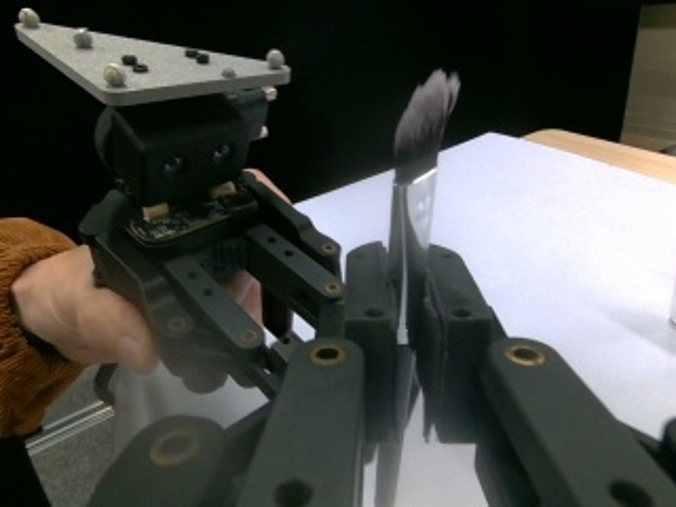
Looking at this photo, what's the depth of the point at (210,201)? In metres, please. No need to be exact. Number only. 0.18
Is the point at (541,153) at less than 0.2 m from the camera? (yes/no) no
Estimate the camera's range to the point at (231,176). In metres, please. No need to be exact. Number only. 0.18
Which is farther out, the point at (157,265) or the point at (313,94)? point at (313,94)
The point at (157,265) to the point at (313,94), how far? In metres, please. No need to be exact. Number only. 0.74
Please estimate how far the point at (541,153) lies from the point at (210,201). In metres, please. No need to be exact. Number only. 0.46
I want to know how far the point at (98,271) is from the camera. In metres, please. No need to be exact. Number only. 0.17
How far off is the point at (98,271) from the point at (231,176)? In metres, please. No need to be exact. Number only. 0.06
